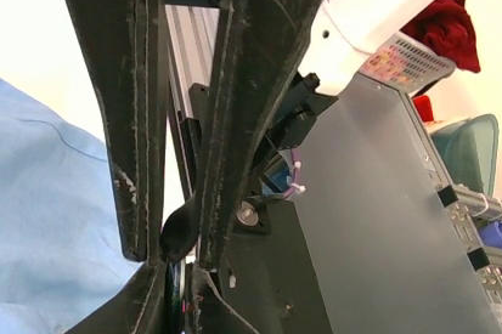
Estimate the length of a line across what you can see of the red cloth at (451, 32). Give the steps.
Real span ≈ 8.9 cm
Edges: (438, 53), (466, 11)
Span in the image = sqrt((466 - 438)^2 + (53 - 11)^2) = 50 px
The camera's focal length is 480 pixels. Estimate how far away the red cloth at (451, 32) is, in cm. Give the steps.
Depth = focal length * real span / span in the image = 480 * 8.9 / 50 = 85.4 cm
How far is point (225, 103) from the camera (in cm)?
9.7
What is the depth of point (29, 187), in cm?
32.8
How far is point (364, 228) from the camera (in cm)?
63.1
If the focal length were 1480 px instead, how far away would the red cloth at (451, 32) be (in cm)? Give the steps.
Depth = focal length * real span / span in the image = 1480 * 8.9 / 50 = 263.4 cm
